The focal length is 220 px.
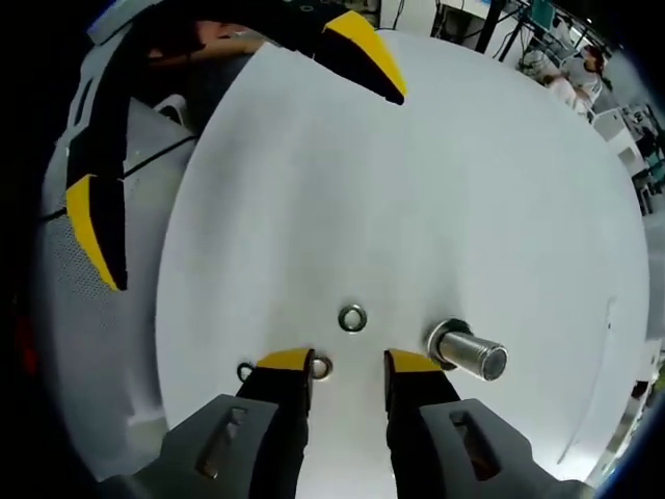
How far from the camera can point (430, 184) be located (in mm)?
160

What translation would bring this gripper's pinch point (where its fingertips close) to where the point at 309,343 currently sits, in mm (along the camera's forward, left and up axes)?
(16, 26, 1)

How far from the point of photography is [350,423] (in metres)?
0.128

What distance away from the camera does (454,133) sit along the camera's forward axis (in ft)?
0.559

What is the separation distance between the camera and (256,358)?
14.1 centimetres

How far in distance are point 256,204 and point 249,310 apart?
8.2 cm

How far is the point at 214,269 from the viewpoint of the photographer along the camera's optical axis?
6.10 inches

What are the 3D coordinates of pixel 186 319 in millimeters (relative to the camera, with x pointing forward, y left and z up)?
(148, 131, -55)

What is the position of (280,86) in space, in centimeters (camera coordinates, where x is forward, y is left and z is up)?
(19.3, 7.0, 19.4)

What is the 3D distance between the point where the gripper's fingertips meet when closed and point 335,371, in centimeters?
2.4

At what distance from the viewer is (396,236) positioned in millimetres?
153

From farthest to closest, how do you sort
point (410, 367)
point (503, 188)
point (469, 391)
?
1. point (503, 188)
2. point (469, 391)
3. point (410, 367)

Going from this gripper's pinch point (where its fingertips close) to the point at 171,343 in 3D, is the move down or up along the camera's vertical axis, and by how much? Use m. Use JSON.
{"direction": "down", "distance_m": 0.019}

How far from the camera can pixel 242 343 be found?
143 millimetres

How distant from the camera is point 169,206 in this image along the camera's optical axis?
0.173m

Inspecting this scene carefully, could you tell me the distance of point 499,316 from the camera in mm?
137

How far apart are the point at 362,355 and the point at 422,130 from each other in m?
0.196

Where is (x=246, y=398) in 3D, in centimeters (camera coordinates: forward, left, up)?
(6.3, 3.5, -5.3)

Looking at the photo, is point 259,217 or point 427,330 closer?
point 427,330

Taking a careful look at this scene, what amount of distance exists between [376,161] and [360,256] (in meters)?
0.079

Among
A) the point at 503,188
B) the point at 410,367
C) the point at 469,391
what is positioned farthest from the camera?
the point at 503,188

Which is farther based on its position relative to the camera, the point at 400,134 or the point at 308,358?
the point at 400,134

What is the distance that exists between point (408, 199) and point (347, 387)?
0.145 m

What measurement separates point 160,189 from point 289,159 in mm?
144

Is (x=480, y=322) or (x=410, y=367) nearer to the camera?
(x=410, y=367)

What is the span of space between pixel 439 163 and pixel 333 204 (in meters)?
0.098

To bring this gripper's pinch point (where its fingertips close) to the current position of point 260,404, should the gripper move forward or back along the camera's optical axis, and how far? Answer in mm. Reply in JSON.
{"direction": "back", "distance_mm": 66}
